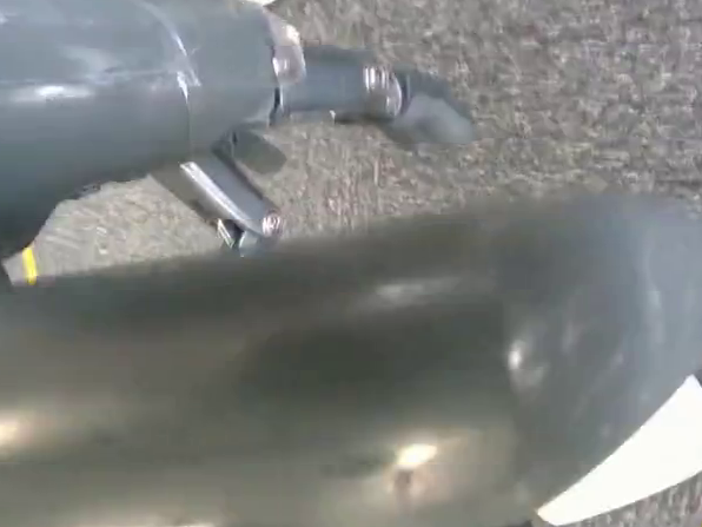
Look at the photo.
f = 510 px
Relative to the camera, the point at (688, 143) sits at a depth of 0.412 m.
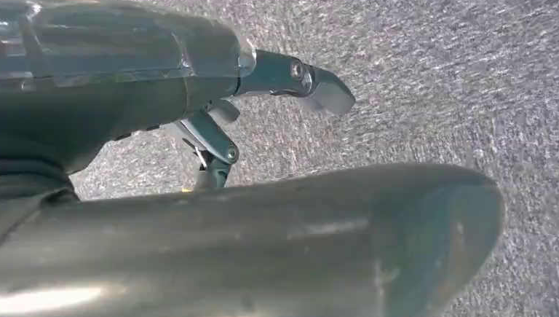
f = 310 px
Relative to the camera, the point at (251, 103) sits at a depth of 0.625 m.
